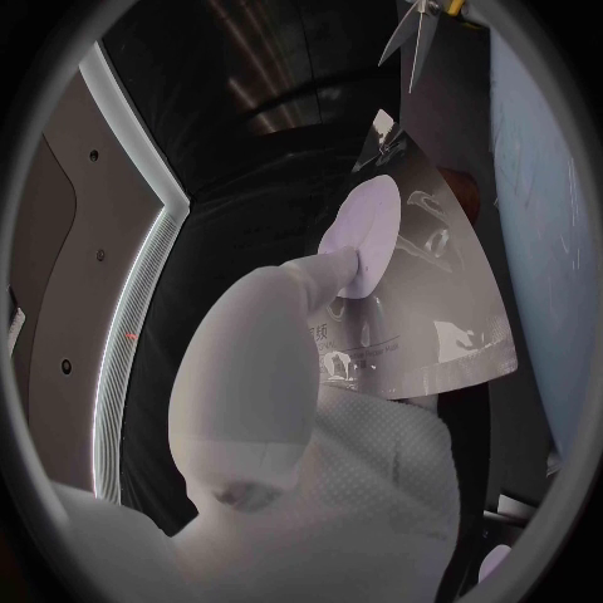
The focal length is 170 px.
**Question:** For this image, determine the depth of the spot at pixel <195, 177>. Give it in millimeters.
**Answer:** The depth is 934 millimeters.

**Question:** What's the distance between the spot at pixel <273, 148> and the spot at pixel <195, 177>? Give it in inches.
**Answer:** They're about 23 inches apart.

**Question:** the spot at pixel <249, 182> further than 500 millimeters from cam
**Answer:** yes

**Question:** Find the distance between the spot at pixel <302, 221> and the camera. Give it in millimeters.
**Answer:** 809 millimeters.

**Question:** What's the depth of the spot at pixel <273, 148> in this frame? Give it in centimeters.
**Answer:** Close to 90 centimeters.

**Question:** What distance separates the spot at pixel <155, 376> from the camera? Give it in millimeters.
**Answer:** About 651 millimeters from the camera.

